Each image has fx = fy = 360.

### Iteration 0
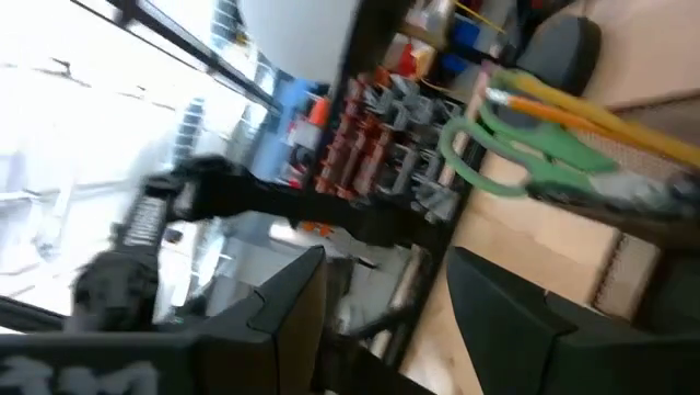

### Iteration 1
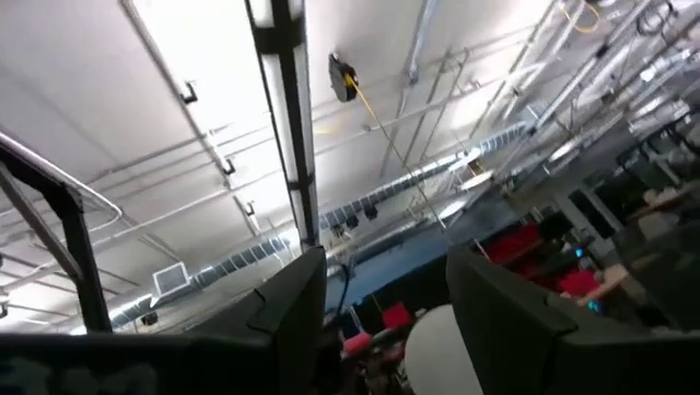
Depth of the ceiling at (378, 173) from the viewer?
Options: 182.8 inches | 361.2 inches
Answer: 182.8 inches
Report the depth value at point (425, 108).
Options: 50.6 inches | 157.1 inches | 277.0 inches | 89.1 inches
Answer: 157.1 inches
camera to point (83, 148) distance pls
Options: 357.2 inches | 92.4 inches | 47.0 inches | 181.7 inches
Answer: 92.4 inches
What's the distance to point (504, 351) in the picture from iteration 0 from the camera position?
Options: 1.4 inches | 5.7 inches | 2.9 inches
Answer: 2.9 inches
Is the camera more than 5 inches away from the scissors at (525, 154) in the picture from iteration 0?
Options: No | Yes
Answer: Yes
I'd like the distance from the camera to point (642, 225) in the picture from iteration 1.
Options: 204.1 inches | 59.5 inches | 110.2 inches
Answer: 110.2 inches
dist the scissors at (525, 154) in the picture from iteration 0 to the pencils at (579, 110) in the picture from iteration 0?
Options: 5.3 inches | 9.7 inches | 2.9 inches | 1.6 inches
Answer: 1.6 inches
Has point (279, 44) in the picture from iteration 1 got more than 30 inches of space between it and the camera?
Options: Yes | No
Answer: Yes
